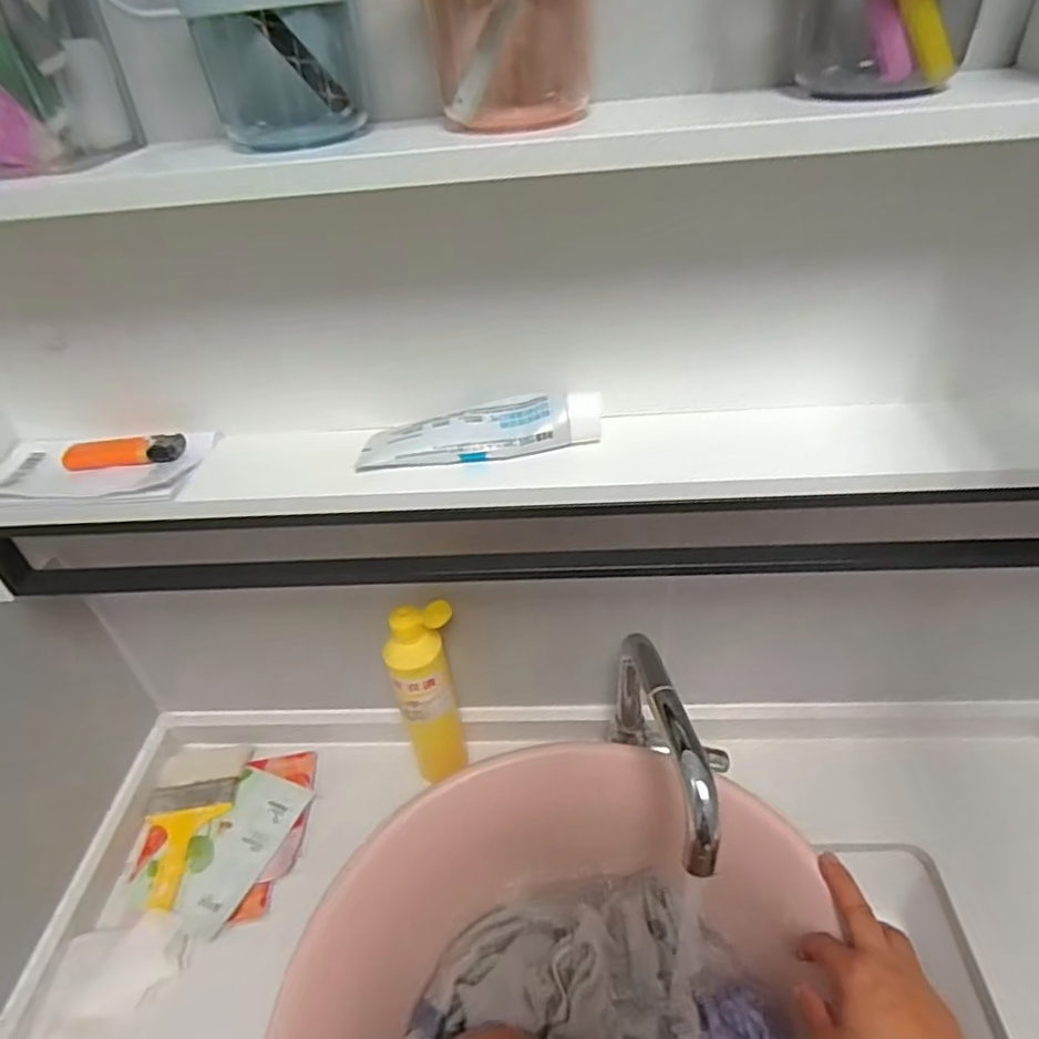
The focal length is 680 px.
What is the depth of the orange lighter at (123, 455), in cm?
49.7
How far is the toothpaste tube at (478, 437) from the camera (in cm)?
46.1
